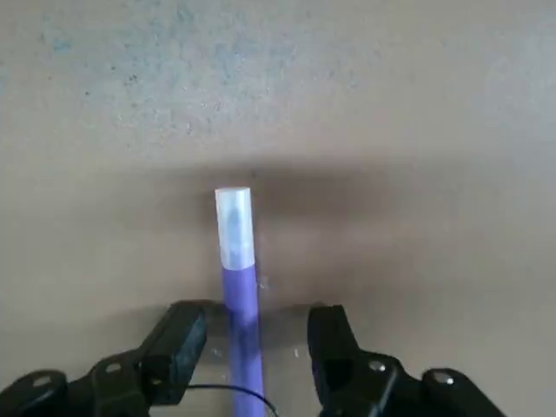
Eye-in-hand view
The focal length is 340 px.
(1) How far off is the point at 182,162 from whoever took this picture? Reply in plain English.
Solution: The camera is 15.0 cm from the point at 182,162.
(2) Quick sanity check: the point at 69,121 more than 30 cm out from the camera? Write 1 for yes and 0 for no.
Solution: 0
(3) Estimate how far the point at 253,39 lies from the point at 29,20 in the physical scene. Reply in plain English.
Solution: ~9.2 cm
